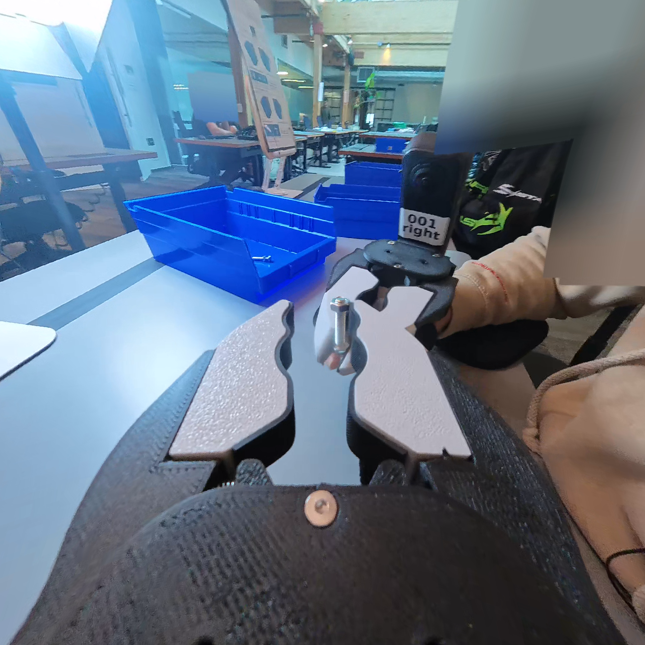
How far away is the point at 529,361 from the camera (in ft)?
1.236

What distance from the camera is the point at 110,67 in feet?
13.345

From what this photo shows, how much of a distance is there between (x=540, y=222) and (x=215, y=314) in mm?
854

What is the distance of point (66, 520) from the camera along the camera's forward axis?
18.3cm

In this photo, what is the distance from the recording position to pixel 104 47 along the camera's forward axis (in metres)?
3.978

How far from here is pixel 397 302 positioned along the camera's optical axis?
0.609 ft

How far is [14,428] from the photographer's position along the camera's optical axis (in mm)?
233

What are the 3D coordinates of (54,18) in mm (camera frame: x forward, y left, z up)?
(427, 423, 480)

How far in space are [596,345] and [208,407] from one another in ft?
2.693

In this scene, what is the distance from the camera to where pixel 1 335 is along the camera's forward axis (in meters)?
0.320

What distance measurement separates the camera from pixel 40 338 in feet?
1.048

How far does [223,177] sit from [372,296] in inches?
154.10

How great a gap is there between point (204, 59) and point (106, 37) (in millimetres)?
1588

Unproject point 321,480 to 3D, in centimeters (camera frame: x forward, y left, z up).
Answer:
(21.0, 0.1, -12.2)

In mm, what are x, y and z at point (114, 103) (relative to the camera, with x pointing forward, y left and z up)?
(3896, 2994, 3145)

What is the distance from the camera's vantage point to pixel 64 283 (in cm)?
42.5

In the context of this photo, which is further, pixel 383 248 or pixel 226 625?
pixel 383 248

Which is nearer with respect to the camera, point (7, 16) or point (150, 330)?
point (150, 330)

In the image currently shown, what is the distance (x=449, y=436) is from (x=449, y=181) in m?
0.184

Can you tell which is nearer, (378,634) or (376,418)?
(378,634)

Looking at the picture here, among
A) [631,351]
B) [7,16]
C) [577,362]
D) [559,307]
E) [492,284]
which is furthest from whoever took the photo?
[577,362]

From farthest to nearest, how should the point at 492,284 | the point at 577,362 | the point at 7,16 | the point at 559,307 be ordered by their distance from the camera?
1. the point at 577,362
2. the point at 7,16
3. the point at 559,307
4. the point at 492,284

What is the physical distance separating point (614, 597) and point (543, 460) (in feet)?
0.274
